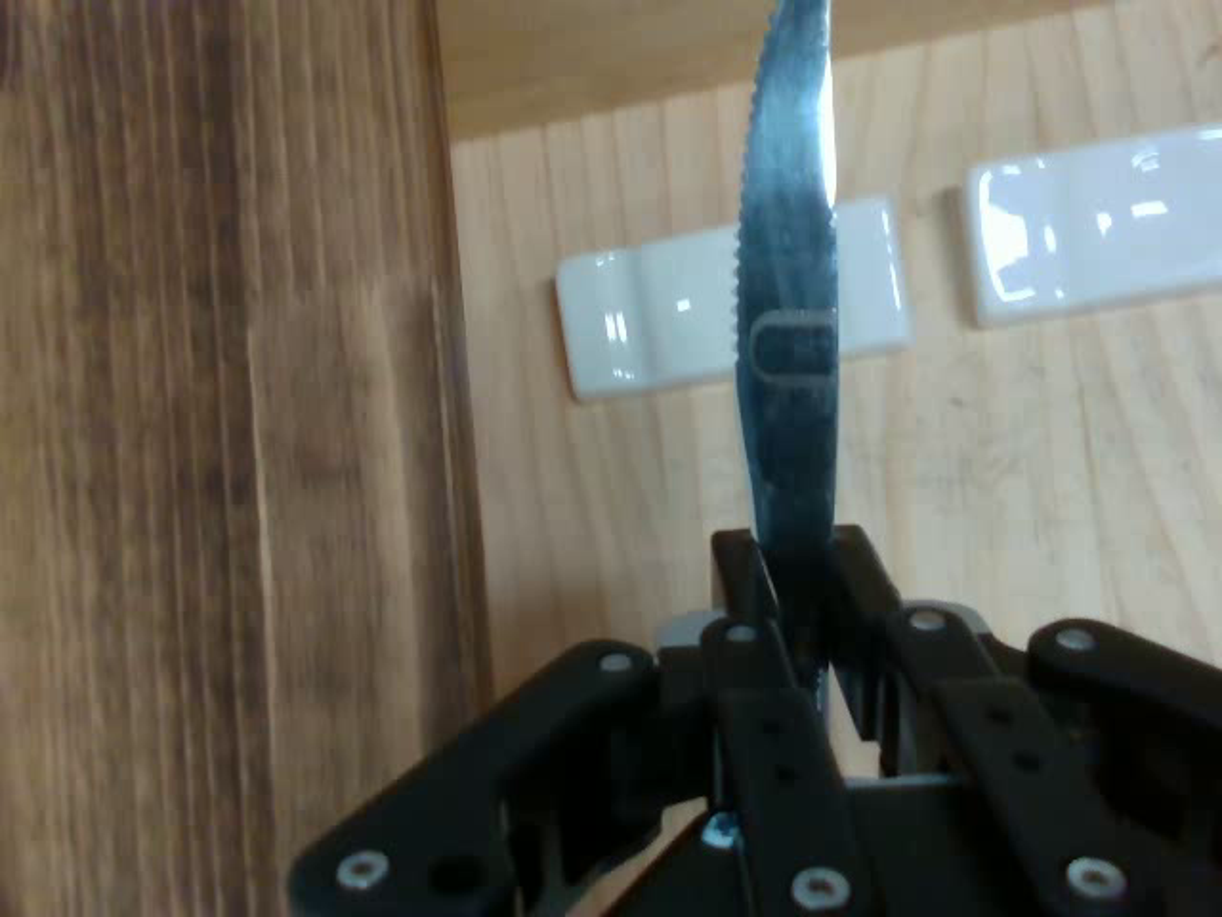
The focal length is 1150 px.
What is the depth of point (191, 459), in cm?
27.8
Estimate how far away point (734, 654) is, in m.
0.145
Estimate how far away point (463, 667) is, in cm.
25.7
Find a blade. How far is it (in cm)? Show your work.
Position in the image: (787, 230)
Edge pixels: (737, 283), (837, 283)
Span in pixels = 837 - 737 = 100 px
Physical span ≈ 1.5 cm
Depth = focal length × physical span / span in pixels = 1150 × 1.5 / 100 = 17.2 cm
